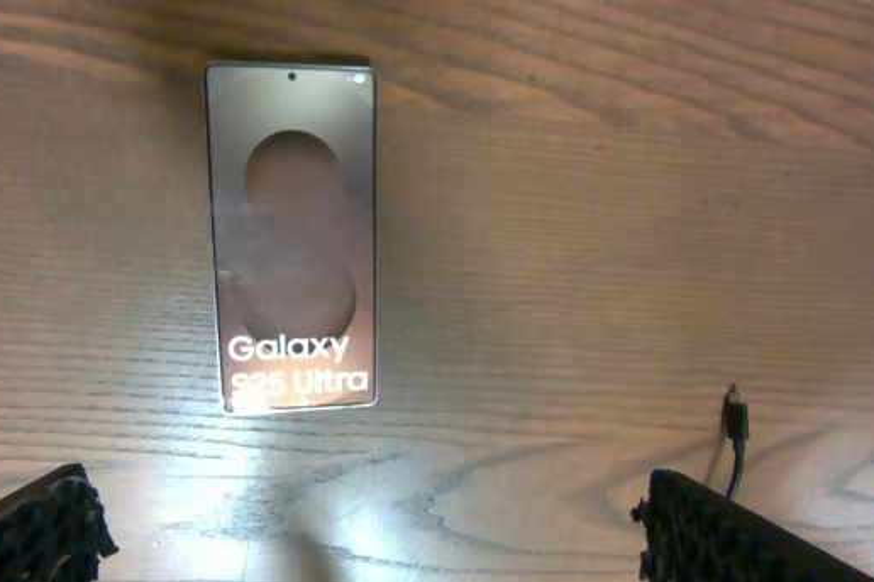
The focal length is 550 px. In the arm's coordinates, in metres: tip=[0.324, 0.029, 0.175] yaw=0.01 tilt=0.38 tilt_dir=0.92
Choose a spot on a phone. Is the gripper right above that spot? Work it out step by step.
Phone: at (290, 110)
Spot straight below the gripper: (298, 316)
Offset right in the picture ≈ -0.002 m
Offset up in the picture ≈ 0.094 m
Picture right, in the arm's axes = (cos(yaw), sin(yaw)) = (cos(0.01), sin(0.01)) = (1.000, 0.010)
Picture up, in the arm's axes = (-sin(yaw), cos(yaw)) = (-0.010, 1.000)
Move = offset right · picture right + offset up · picture up = -0.002 · (1.000, 0.010) + 0.094 · (-0.010, 1.000) = (-0.003, 0.094) m
Goal = tip + move = (0.324, 0.029) + (-0.003, 0.094) = (0.321, 0.123) m
Distance to move = √((-0.003)² + 0.094²) = 0.094 m
Lined up (within 0.02 m)? 0.094 ≥ 0.02, so no
